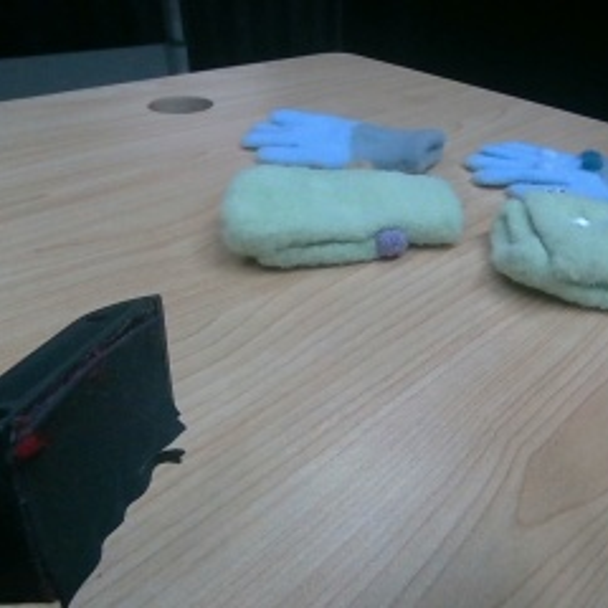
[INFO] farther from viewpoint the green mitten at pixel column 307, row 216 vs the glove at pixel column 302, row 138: glove
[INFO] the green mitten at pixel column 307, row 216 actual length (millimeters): 110
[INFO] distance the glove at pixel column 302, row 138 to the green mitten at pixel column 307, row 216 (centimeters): 13.8
